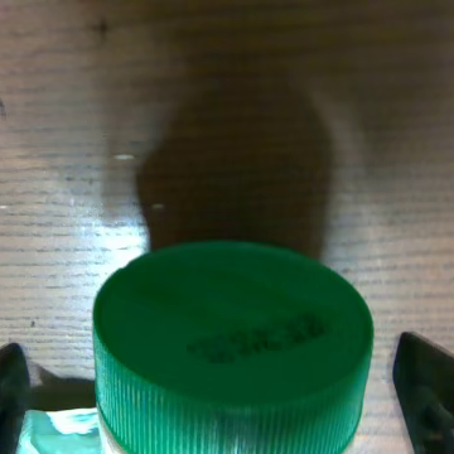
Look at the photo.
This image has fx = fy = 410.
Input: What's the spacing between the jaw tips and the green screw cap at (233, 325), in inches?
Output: 0.6
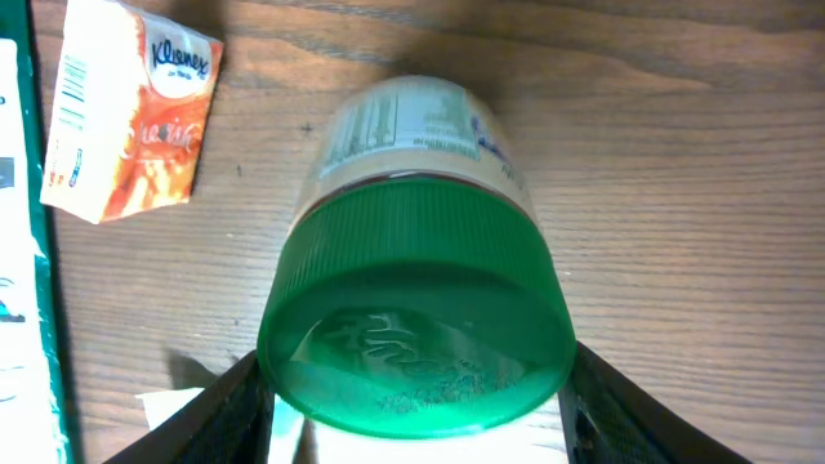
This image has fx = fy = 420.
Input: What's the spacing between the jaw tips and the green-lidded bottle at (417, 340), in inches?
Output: 0.8
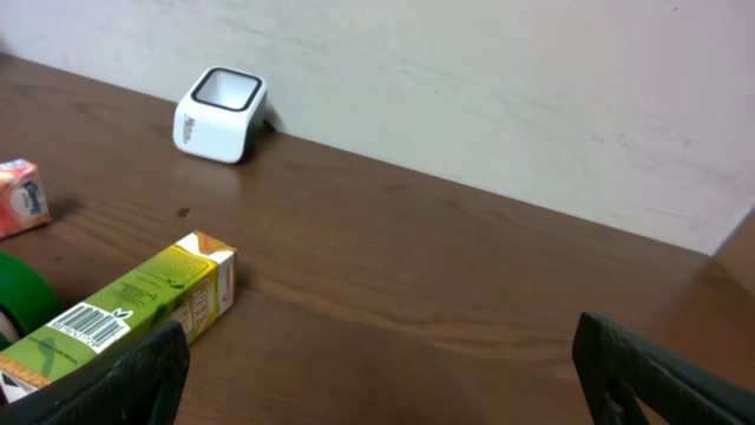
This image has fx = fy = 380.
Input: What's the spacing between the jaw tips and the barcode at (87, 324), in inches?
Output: 7.1
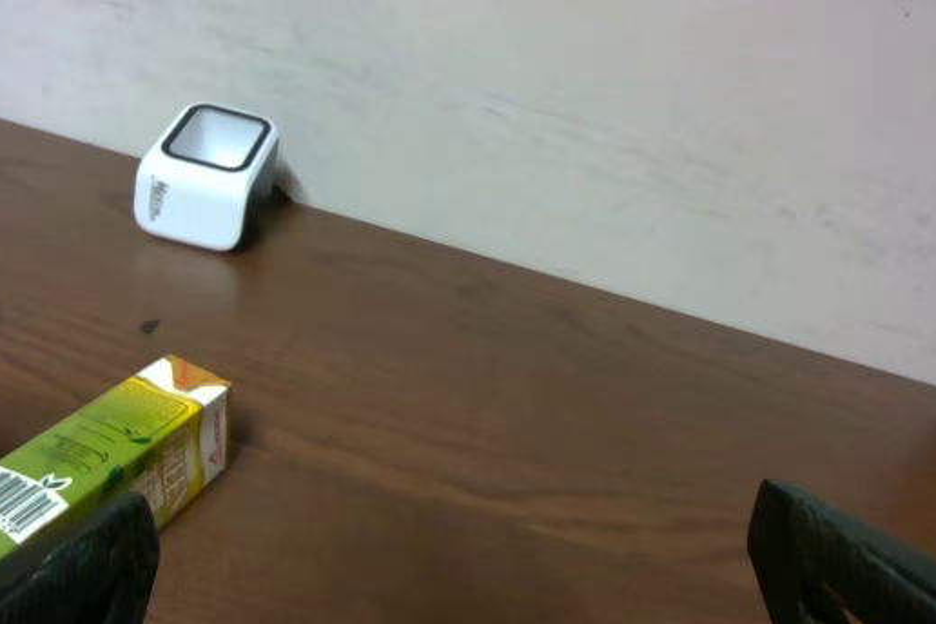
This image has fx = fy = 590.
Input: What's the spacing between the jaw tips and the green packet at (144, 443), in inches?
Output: 7.1
